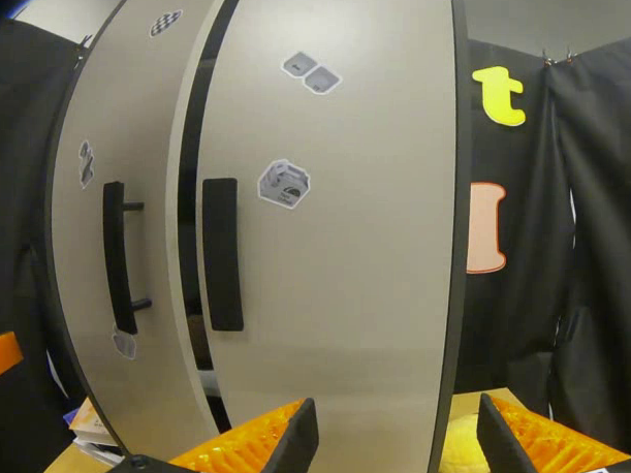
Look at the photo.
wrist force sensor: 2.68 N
Input: Estimate the true distance between pixel (209, 202) and the black vertical handle at (220, 254). In centimetres, please. A rough figure will do.
Output: It comes to 5 cm.
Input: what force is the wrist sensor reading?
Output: 2.68 N
Input: What's the distance to pixel (229, 158) from the camera position? In centimetres, please. A rough figure will do.
Output: Roughly 26 cm from the viewpoint.
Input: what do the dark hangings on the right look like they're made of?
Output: they look like black fabric.
Input: Give me the depth of pixel (372, 17). In centimetres, please. A rough figure will do.
Output: Somewhere near 26 cm.
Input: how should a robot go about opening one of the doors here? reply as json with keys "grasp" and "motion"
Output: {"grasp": "close the fingers around the upright bar from its sides", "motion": "pull gently and follow the arc as it swings open"}
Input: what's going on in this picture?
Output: a gripper with orange fingers is in front of a pale cabinet with two doors and grey stickers, with dark curtains hanging around it.
Input: How far away does pixel (373, 183) sit from the point where this was shot? In centimetres, please. A rough figure will do.
Output: I'd estimate 27 cm.
